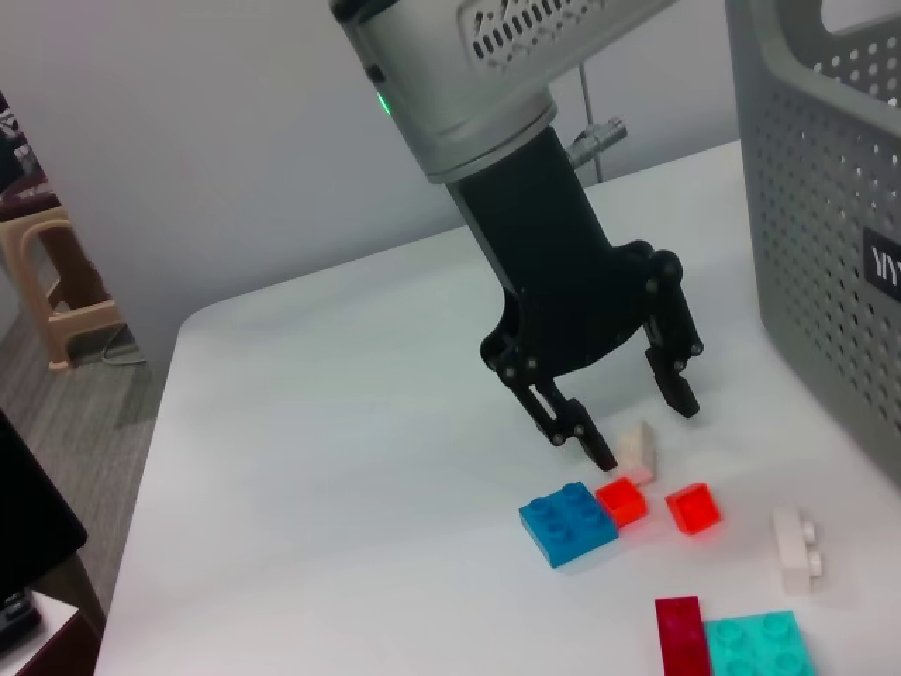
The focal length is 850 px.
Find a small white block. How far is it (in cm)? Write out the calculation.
Position in the image: (637, 451)
Edges: (617, 451), (655, 453)
Size in pixels = √((655 − 617)² + (453 − 451)²) = 38 px
True size ≈ 1.7 cm
Depth = focal length × true size ÷ size in pixels = 850 × 1.7 ÷ 38 = 38.0 cm
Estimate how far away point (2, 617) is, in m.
0.702
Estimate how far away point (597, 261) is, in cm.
32.9
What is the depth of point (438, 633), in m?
0.346
